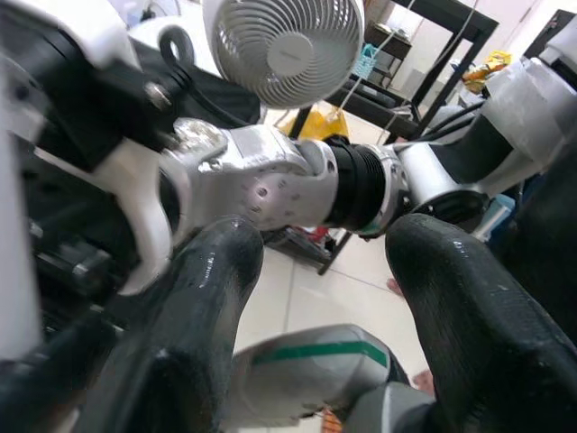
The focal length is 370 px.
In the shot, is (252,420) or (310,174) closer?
(310,174)

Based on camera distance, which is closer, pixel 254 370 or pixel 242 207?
pixel 242 207

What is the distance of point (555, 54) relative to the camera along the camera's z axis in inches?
8.26

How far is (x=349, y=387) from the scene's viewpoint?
36.9 centimetres

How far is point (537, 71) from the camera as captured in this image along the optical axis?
0.701ft

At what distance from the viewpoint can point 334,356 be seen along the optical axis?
0.38 m

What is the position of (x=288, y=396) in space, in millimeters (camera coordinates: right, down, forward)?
(-3, 195, 396)

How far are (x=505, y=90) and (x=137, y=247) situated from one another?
22.9 centimetres

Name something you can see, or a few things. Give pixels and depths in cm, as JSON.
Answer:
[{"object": "fan", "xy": [284, 45], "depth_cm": 64.3}]

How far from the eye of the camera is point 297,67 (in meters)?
0.67

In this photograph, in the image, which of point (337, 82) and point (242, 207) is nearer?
point (242, 207)

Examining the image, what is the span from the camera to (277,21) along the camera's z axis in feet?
2.01

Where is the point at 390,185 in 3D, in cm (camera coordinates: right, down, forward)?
(6.9, -2.1, 25.6)

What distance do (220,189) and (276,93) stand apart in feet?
1.81

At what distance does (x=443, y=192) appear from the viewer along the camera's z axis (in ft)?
0.80

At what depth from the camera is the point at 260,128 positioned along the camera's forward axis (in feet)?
0.74

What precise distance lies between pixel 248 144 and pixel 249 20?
50.1cm

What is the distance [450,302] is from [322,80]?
66.6 centimetres
